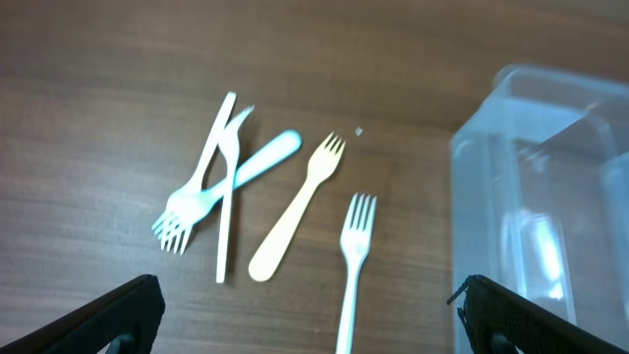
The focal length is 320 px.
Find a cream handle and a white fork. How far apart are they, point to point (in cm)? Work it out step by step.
Cream handle: at (269, 254), depth ≈ 28.0 cm
White fork: at (359, 219), depth ≈ 30.3 cm
Difference across the image ≈ 8.6 cm
Depth difference = 30.3 - 28.0 = 2.3 cm
Straight-line distance = √(difference across the image² + depth difference²) = √(8.6² + 2.3²) = 8.9 cm
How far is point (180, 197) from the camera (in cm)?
27.5
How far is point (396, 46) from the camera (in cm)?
38.9
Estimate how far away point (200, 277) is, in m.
0.270
